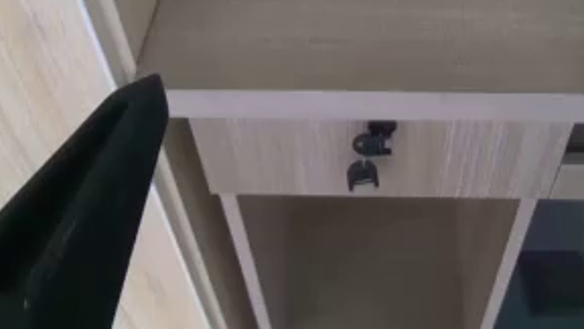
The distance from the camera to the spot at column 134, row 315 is 74.6 cm.
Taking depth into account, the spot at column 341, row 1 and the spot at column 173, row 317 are 41.2 cm apart.
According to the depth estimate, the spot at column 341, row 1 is 50.3 cm from the camera.
